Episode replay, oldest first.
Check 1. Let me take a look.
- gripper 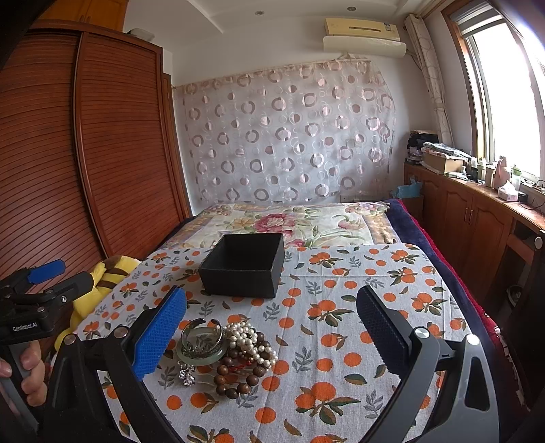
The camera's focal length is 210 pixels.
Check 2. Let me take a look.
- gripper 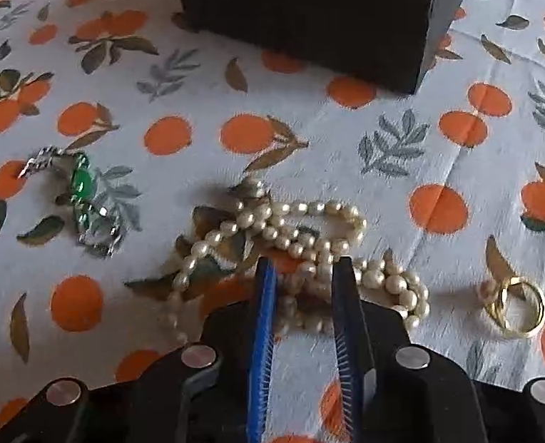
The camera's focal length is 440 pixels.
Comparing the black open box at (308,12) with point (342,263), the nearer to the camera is point (342,263).
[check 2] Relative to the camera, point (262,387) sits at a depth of 0.08 meters.
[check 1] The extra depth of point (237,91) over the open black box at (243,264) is 1.41 meters.
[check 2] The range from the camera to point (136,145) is 0.17 meters.
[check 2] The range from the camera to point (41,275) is 0.14 meters.
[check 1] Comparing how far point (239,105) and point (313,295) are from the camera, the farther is point (239,105).
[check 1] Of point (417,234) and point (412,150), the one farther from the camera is point (412,150).
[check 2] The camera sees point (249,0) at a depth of 0.18 meters.
